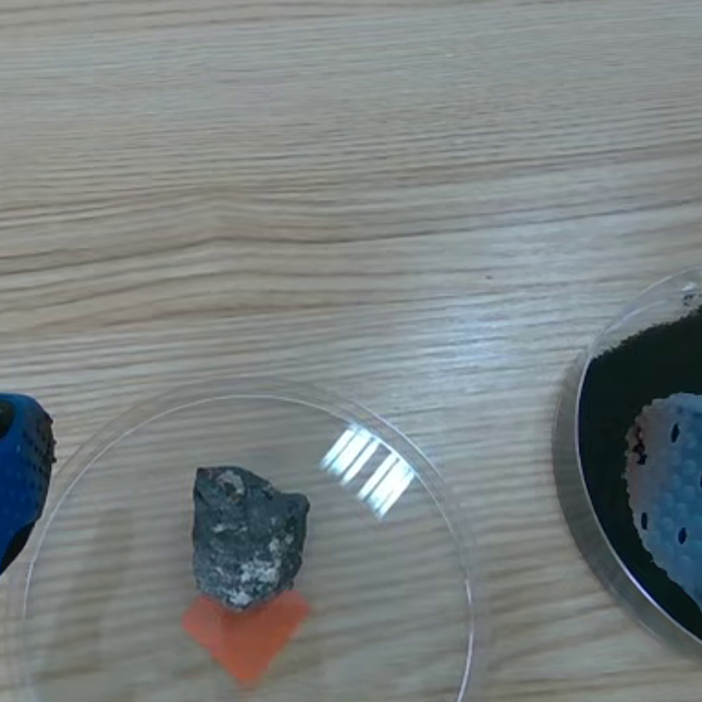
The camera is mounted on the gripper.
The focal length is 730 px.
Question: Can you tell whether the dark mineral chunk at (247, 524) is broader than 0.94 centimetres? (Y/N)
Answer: Y

